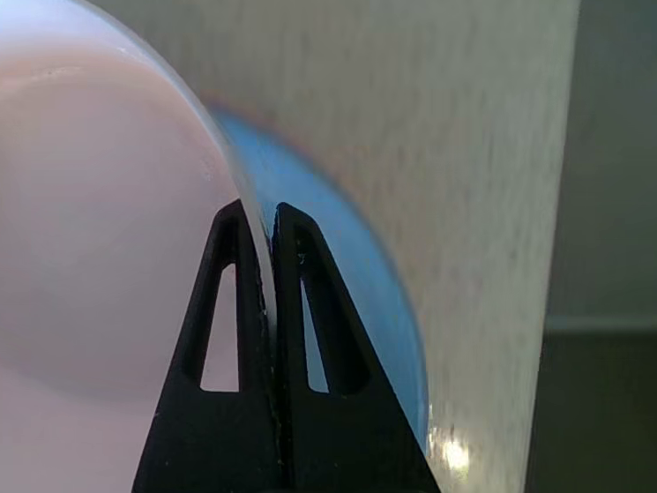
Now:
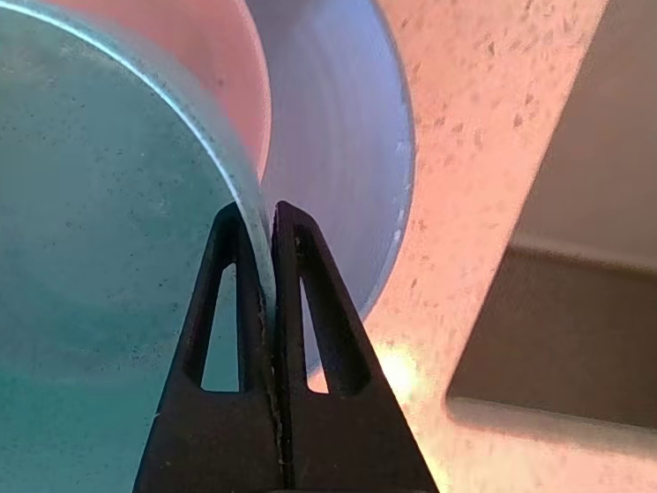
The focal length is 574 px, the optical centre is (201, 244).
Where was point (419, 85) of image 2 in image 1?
[405, 240]
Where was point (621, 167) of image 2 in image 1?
[632, 231]
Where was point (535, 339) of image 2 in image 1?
[598, 441]
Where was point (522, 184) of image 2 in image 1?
[535, 312]
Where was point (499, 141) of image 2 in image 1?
[500, 276]
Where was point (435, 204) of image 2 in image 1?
[451, 348]
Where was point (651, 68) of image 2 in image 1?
[631, 134]
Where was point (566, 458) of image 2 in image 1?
out of view
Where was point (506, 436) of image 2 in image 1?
out of view
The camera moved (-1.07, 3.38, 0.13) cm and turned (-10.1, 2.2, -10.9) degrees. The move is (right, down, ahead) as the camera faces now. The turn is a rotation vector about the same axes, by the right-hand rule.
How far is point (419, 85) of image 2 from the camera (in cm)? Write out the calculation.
Same point in image 1: (405, 240)
Lens distortion: small
With the camera's turn undone = (405, 240) rotated by (10.1, -2.2, 10.9) degrees = (389, 176)
Disparity in y = 176 - 85 = 91 px
Pixels from centre = 176 - 244 = -68 px
Depth = (focal length · move down - pixels from centre · move ahead) / disparity = (574 · 3.38 - (-68) · 0.13) / 91 = (1940.12 - (-8.84)) / 91 = 1948.96 / 91 = 21.4 cm
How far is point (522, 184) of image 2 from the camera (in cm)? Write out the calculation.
Same point in image 1: (535, 312)
Lens distortion: small
With the camera's turn undone = (535, 312) rotated by (10.1, -2.2, 10.9) degrees = (493, 268)
Disparity in y = 268 - 184 = 84 px
Pixels from centre = 268 - 244 = 24 px
Depth = (focal length · move down - pixels from centre · move ahead) / disparity = (574 · 3.38 - 24 · 0.13) / 84 = (1940.12 - 3.12) / 84 = 1937 / 84 = 23.1 cm
